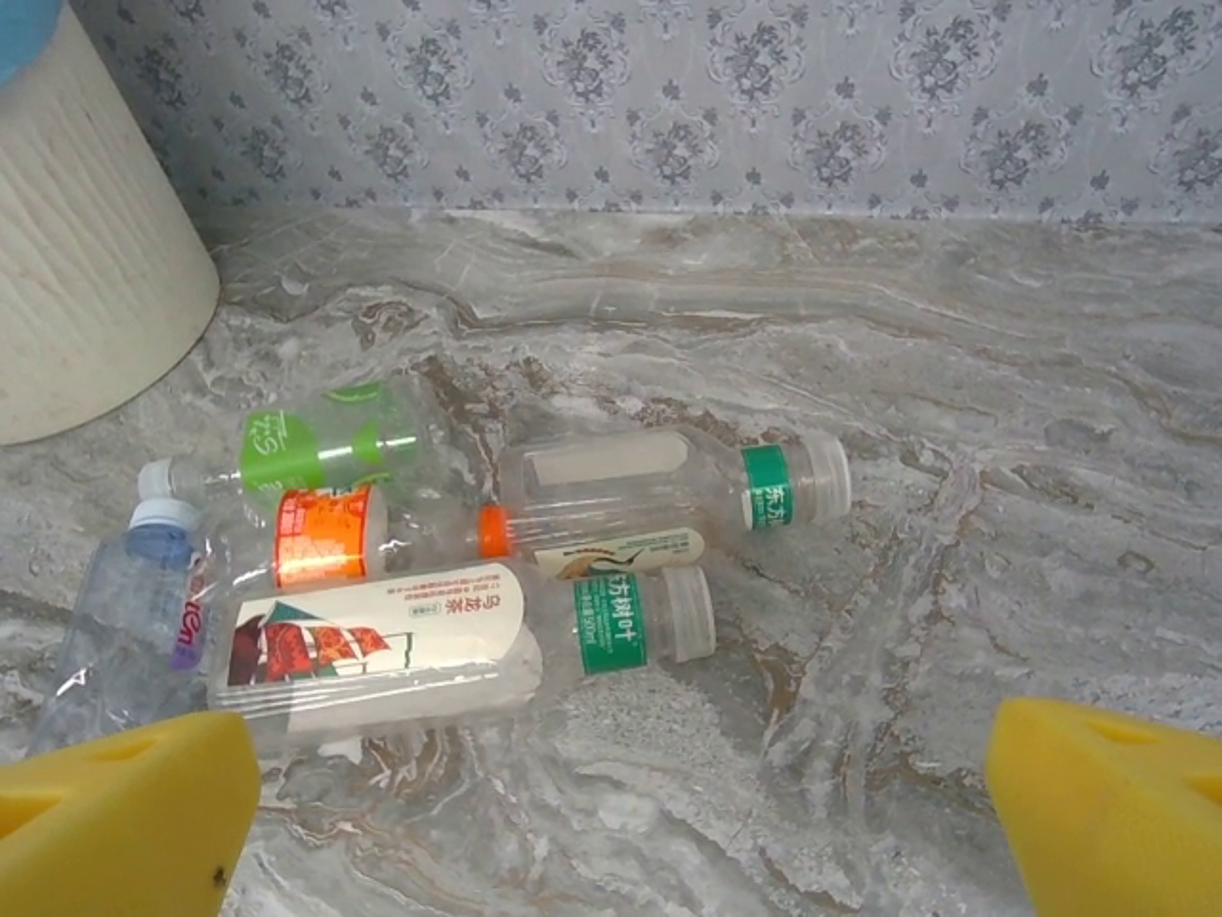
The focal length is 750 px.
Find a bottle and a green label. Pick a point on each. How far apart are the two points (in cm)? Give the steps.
Bottle: at (472, 640), depth ≈ 29.3 cm
Green label: at (608, 600), depth ≈ 31.1 cm
Offset in the image plane ≈ 5.5 cm
Depth offset = 31.1 − 29.3 = 1.8 cm
Total distance = √(offset in the image plane² + depth offset²) = √(5.5² + 1.8²) = 5.8 cm
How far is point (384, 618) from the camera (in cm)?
29.9
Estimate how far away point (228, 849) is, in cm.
8.9
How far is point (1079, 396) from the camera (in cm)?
40.8
